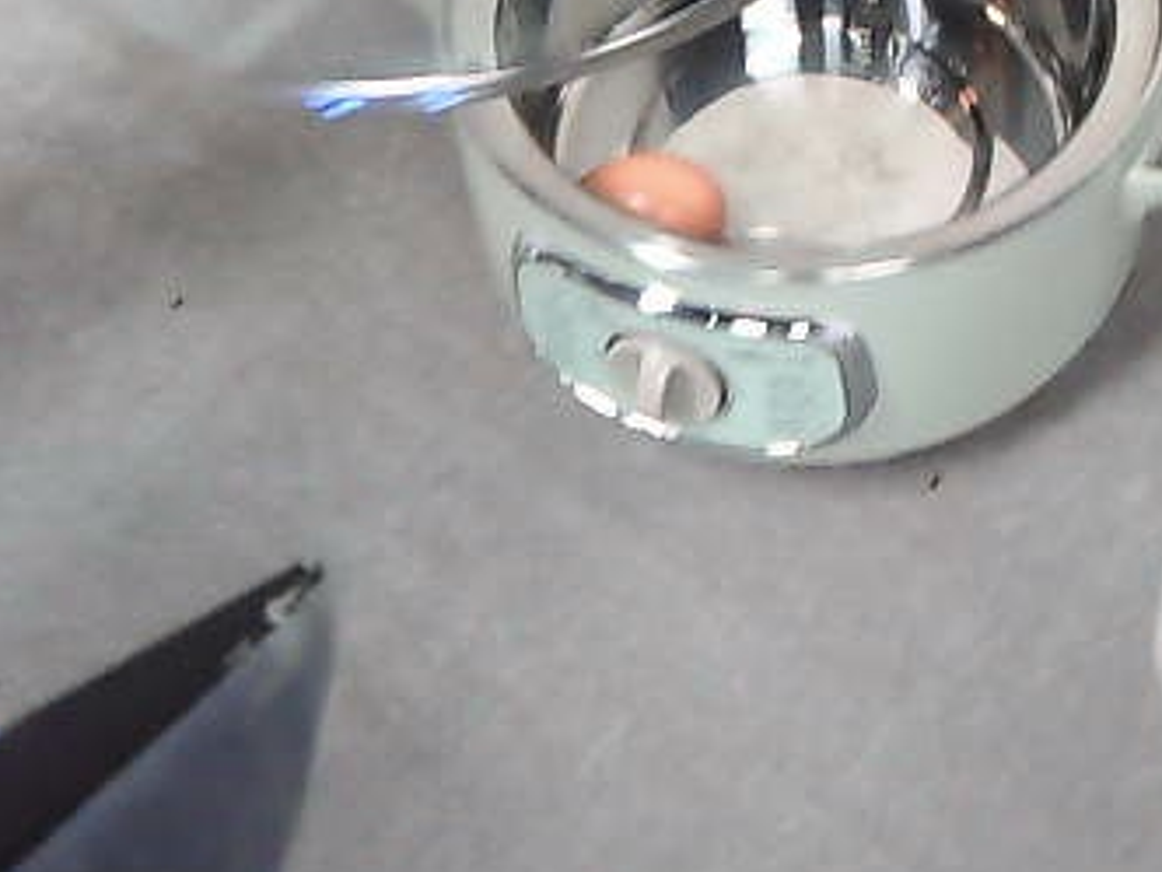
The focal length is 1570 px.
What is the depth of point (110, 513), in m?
0.566
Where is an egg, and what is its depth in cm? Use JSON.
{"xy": [691, 201], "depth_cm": 53.9}
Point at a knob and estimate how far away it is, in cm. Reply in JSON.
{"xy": [673, 390], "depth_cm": 48.8}
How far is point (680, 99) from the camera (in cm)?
61.6
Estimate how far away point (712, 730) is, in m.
0.514
